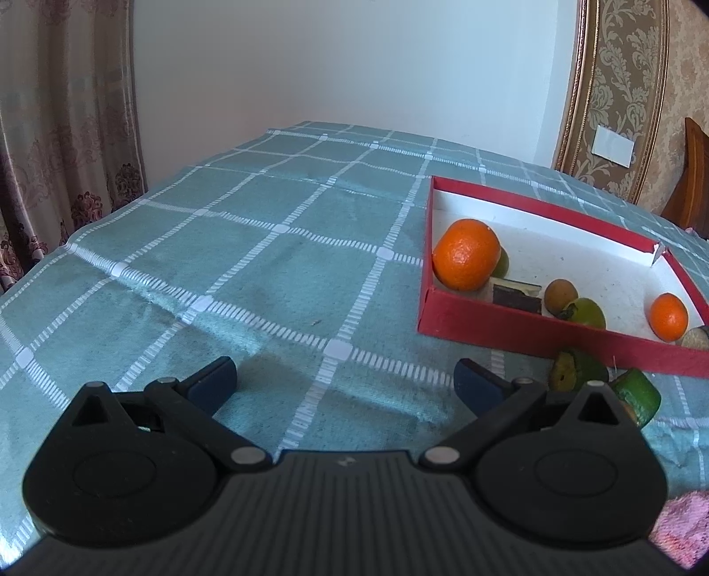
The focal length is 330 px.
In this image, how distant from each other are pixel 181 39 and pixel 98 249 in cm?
79.7

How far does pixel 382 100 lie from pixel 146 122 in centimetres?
69.5

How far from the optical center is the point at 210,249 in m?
0.240

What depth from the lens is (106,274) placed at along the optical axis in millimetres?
207

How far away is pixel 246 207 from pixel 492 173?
38.6cm

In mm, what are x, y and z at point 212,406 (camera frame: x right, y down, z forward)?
(-51, 48, 113)

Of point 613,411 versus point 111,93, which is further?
point 111,93

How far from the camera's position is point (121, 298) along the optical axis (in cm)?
18.7

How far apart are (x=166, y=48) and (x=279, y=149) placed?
2.088 ft

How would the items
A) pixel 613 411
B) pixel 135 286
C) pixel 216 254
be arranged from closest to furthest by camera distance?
pixel 613 411
pixel 135 286
pixel 216 254

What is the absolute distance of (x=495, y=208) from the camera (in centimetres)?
30.6

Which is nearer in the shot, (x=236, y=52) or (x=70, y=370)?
(x=70, y=370)

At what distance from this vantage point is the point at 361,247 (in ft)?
0.845

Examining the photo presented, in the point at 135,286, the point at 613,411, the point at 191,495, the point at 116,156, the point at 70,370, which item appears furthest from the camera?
the point at 116,156

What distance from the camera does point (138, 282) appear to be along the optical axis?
20.0 centimetres

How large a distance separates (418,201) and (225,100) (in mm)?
711

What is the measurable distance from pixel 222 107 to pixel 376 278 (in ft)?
2.646

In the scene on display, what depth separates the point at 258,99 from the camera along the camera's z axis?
76.5cm

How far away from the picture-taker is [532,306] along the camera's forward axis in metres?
0.163

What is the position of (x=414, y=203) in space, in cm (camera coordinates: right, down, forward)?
(7.1, -8.1, 33.6)

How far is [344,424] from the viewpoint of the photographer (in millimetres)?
138

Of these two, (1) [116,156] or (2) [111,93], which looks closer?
(2) [111,93]

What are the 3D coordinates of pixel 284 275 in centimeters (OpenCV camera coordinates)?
(-4.1, -0.4, 22.1)
